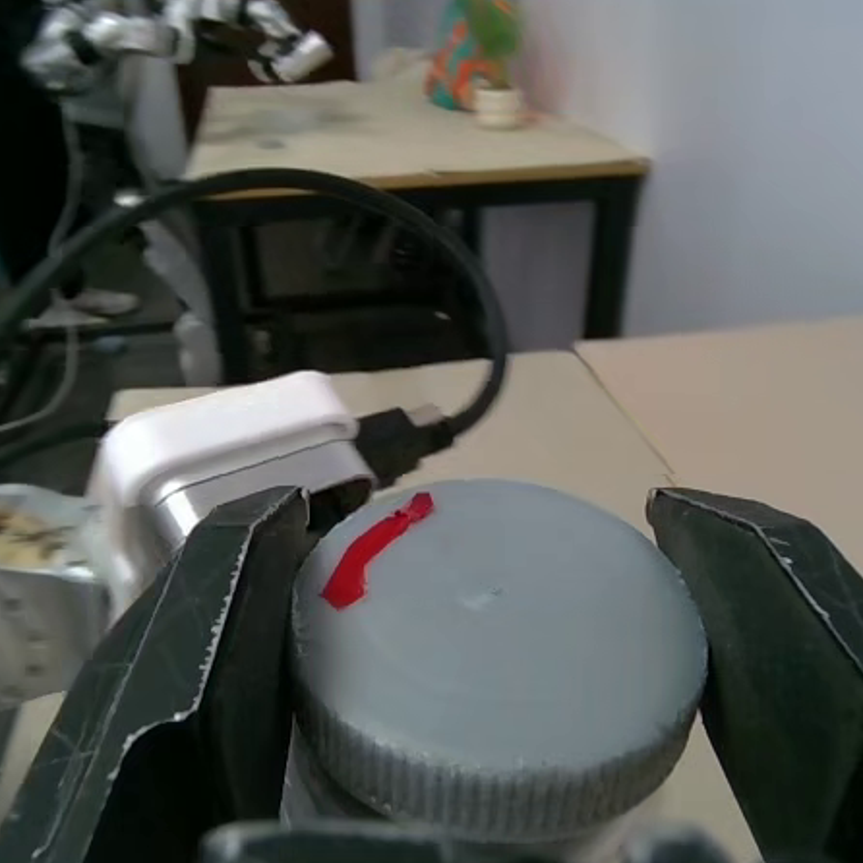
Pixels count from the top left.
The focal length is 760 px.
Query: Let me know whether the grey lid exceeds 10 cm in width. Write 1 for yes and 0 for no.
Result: 0
